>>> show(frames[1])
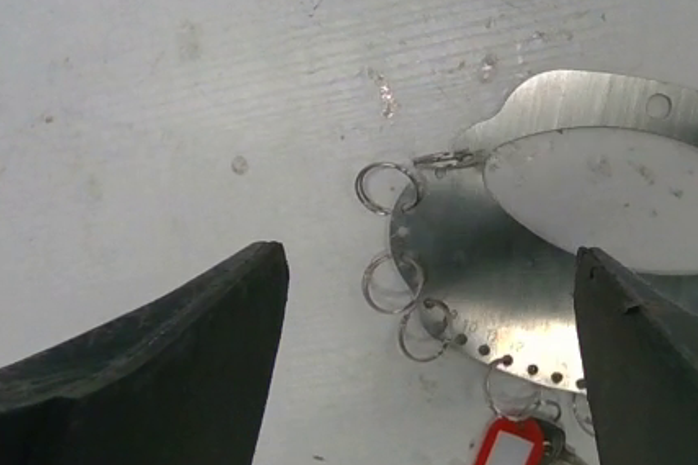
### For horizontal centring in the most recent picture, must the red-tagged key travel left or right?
Left

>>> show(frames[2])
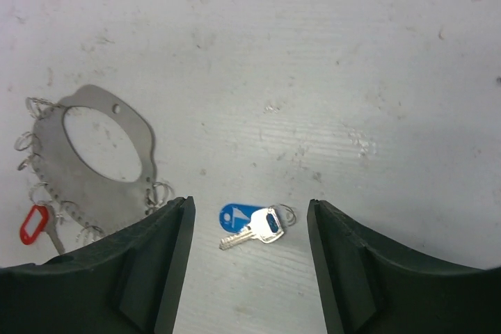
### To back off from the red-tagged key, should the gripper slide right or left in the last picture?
Right

